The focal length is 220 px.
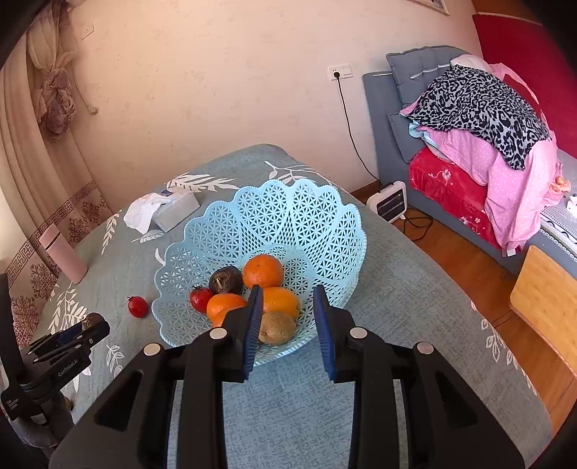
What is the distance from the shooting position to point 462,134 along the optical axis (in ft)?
2.436

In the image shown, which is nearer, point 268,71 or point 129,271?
point 129,271

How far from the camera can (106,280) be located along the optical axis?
33.2cm

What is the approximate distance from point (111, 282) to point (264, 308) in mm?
354

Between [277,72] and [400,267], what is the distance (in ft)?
3.980

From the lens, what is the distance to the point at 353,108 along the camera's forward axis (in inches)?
47.50

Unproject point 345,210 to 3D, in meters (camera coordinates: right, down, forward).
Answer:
(0.056, -0.025, 0.204)

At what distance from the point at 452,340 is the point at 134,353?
1.088 feet

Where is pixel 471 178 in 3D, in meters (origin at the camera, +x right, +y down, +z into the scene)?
(0.935, -0.294, 0.795)

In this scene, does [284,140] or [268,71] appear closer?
[268,71]

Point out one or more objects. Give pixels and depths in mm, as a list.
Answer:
- loose tomato [137, 307]: 234 mm
- kiwi [276, 328]: 147 mm
- blue basket [324, 231]: 233 mm

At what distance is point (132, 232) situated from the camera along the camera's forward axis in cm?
44.8

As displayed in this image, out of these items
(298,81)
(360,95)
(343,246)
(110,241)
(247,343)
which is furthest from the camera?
(360,95)

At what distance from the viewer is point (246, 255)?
27.3 cm

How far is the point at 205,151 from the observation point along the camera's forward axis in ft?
3.468

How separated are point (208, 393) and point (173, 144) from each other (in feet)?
3.930

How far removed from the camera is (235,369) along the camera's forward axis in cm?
6.3

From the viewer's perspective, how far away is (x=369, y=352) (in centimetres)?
6.5
